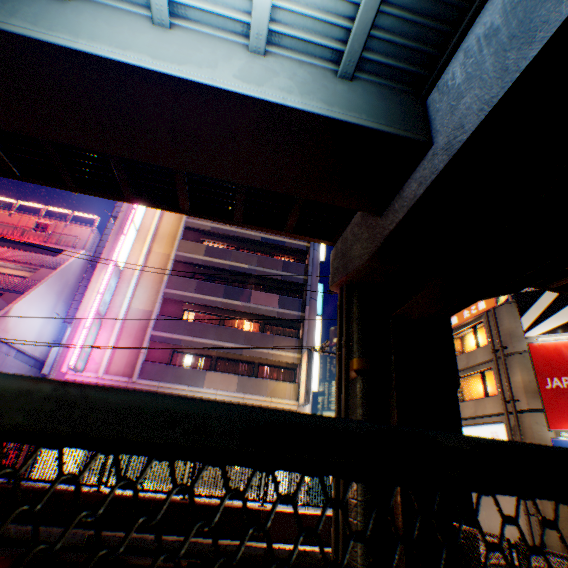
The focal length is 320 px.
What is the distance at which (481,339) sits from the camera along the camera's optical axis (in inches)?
807

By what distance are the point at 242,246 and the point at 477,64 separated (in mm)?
22614

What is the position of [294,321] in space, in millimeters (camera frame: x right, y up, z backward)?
(803, -2946, -24590)

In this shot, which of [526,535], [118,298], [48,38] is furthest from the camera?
[118,298]

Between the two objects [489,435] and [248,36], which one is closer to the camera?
[248,36]

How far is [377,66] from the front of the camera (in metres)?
6.57

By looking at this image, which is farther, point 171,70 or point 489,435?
point 489,435

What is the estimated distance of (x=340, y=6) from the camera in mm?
5811

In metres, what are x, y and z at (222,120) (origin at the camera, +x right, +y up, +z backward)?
(-1.16, 3.05, -6.13)

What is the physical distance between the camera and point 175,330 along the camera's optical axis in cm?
2108

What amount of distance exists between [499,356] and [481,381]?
2.07 metres

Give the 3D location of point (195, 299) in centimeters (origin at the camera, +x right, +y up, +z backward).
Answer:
(-620, -113, -2238)

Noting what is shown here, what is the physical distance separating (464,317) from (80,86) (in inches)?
901

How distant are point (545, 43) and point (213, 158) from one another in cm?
550

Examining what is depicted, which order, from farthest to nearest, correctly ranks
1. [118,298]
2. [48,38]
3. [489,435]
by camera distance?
[118,298] > [489,435] > [48,38]

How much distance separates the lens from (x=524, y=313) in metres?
17.8

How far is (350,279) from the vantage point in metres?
9.90

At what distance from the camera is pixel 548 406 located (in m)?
15.4

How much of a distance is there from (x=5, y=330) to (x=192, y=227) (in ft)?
44.7

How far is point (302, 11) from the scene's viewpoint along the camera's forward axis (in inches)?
229

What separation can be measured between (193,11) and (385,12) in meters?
3.45

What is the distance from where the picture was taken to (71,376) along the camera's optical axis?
61.2 ft
